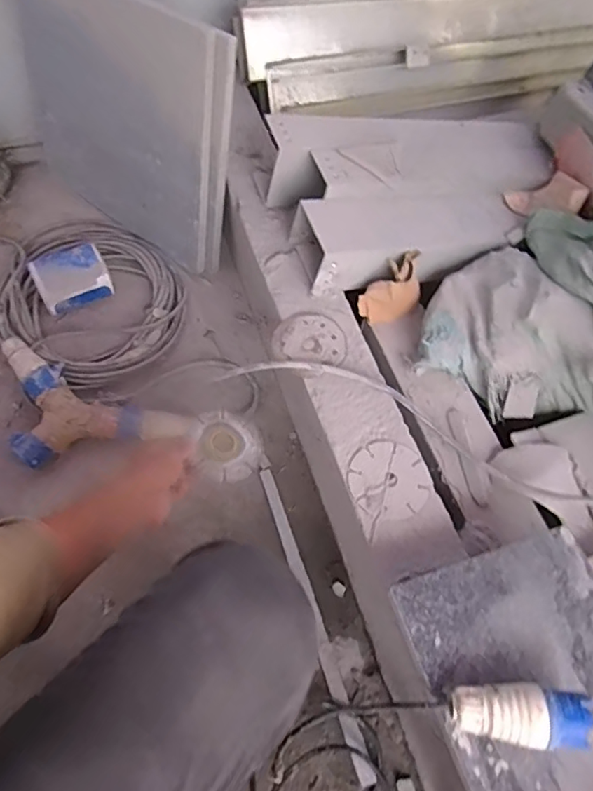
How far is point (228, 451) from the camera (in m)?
0.672
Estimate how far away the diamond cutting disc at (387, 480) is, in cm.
66.4
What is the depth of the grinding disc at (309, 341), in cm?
76.0
